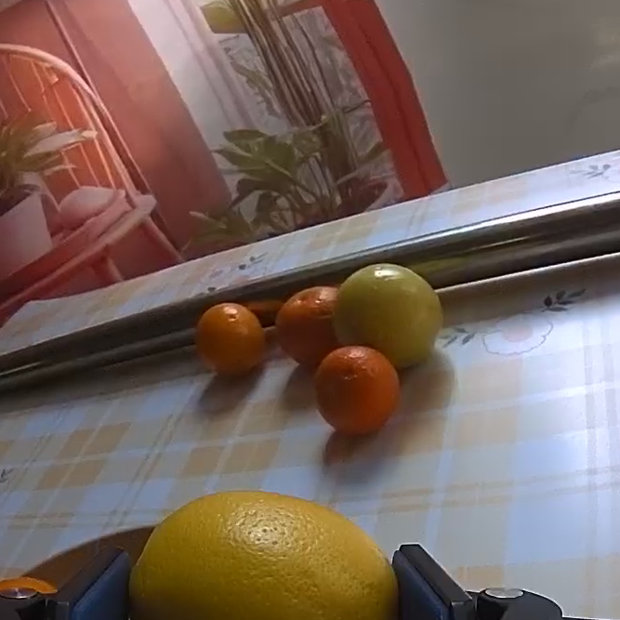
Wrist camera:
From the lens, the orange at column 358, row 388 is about 11 inches away.
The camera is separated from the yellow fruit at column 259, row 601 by 5 inches.
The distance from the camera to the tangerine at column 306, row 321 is 13 inches.
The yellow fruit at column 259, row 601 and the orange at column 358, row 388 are 6 inches apart.
